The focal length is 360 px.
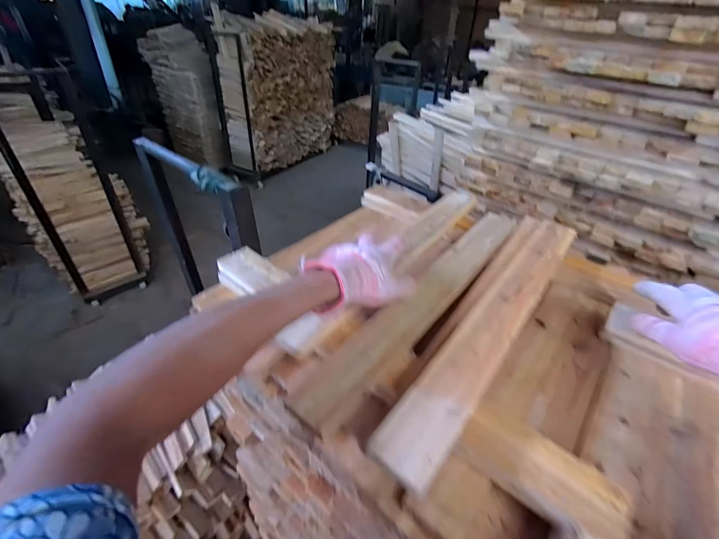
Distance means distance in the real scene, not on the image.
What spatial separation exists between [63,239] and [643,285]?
275.0cm

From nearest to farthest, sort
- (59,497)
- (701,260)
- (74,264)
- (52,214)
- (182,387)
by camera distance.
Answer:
(59,497)
(182,387)
(701,260)
(52,214)
(74,264)

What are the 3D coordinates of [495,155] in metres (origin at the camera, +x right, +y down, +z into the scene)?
(0.317, -0.266, 0.827)

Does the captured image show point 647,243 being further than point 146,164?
No

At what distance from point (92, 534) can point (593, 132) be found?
86.1cm

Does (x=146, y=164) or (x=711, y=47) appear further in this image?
(x=146, y=164)

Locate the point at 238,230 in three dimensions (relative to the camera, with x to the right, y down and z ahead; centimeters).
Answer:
(-26.6, -8.6, 78.2)

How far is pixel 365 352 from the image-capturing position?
386mm

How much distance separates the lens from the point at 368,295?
0.384 meters

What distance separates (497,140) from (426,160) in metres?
0.778

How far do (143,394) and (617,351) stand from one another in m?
0.532

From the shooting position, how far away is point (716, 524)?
1.013ft

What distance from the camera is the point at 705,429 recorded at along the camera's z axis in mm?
380

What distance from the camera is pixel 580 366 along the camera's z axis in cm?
44.1

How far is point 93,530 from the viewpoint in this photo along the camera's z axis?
175mm

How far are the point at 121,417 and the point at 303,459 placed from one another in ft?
1.064

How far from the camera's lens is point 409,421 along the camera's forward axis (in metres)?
0.306

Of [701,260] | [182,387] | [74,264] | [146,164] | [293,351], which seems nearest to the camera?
[182,387]

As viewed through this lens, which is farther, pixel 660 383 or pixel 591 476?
pixel 660 383

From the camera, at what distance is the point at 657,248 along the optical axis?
701 mm

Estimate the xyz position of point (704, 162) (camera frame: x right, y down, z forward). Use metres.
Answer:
(0.591, -0.184, 0.609)

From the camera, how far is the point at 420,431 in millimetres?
301

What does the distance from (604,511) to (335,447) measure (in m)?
0.233
